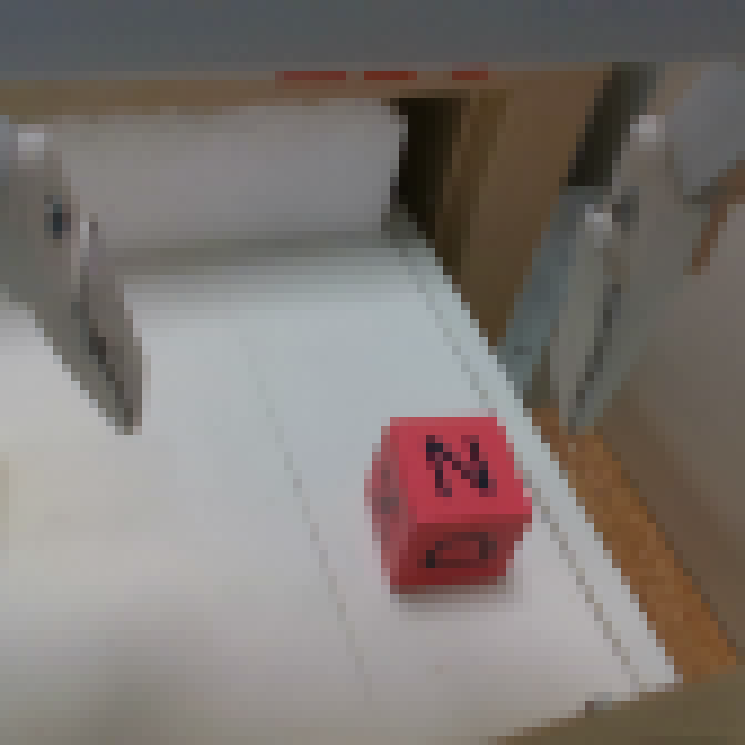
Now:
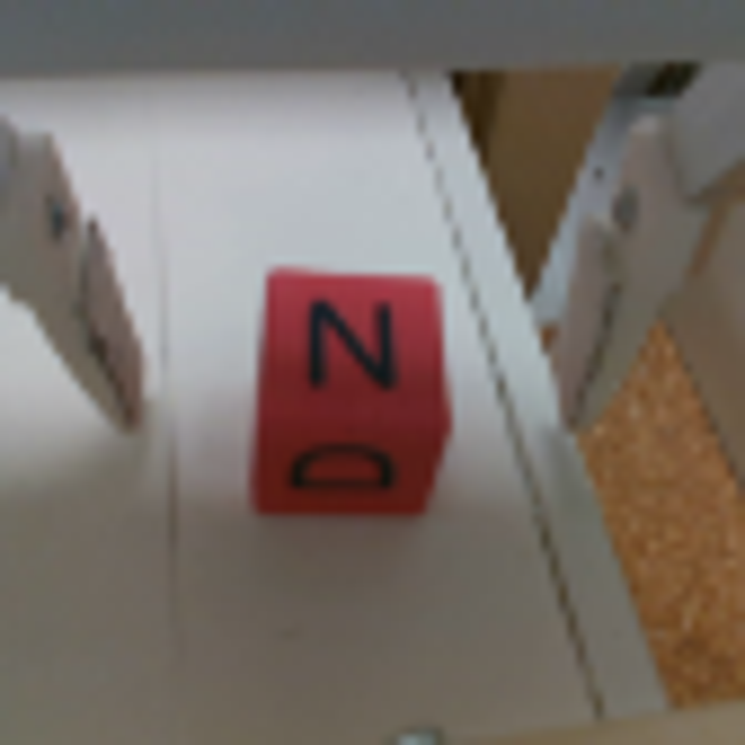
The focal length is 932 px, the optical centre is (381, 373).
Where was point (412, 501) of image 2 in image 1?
[497, 569]
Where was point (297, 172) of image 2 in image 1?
[347, 337]
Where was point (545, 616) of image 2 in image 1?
[595, 632]
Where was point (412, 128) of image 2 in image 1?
[418, 294]
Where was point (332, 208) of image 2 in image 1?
[379, 362]
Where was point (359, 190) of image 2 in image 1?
[394, 346]
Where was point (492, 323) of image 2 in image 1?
[510, 435]
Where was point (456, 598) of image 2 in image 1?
[536, 628]
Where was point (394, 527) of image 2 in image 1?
[485, 586]
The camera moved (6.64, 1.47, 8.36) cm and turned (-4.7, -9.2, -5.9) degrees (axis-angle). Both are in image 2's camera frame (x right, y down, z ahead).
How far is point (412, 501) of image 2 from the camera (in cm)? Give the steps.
Match in image 1: (497, 569)
Lens distortion: small
With the camera's turn undone = (497, 569) rotated by (4.7, 9.2, 5.9) degrees = (633, 514)
Disparity in x = 633 - 412 = 221 px
Pixels from centre = 633 - 381 = 252 px
Depth = (focal length * move right - pixels from centre * move ahead) / disparity = (932 * 6.64 - 252 * 8.36) / 221 = (6188.48 - 2106.72) / 221 = 4081.76 / 221 = 18.5 cm
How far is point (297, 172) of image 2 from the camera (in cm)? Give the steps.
Match in image 1: (347, 337)
Lens distortion: small
With the camera's turn undone = (347, 337) rotated by (4.7, 9.2, 5.9) degrees = (505, 264)
Disparity in x = 505 - 297 = 208 px
Pixels from centre = 505 - 381 = 124 px
Depth = (focal length * move right - pixels from centre * move ahead) / disparity = (932 * 6.64 - 124 * 8.36) / 208 = (6188.48 - 1036.64) / 208 = 5151.84 / 208 = 24.8 cm
